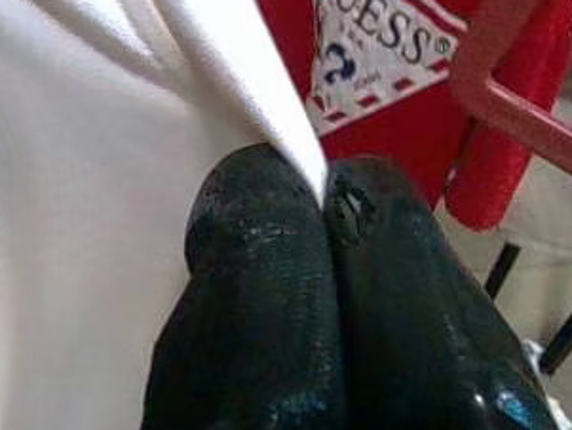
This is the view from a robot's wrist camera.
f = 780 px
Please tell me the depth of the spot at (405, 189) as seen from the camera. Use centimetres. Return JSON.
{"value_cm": 8.6}
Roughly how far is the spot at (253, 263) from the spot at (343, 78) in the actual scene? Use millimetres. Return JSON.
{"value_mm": 662}
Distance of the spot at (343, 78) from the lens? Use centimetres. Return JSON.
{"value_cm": 71.5}
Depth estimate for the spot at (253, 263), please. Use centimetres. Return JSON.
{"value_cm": 6.9}
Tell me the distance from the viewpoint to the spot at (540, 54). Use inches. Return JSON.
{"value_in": 22.7}
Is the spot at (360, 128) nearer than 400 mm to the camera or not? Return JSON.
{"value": false}
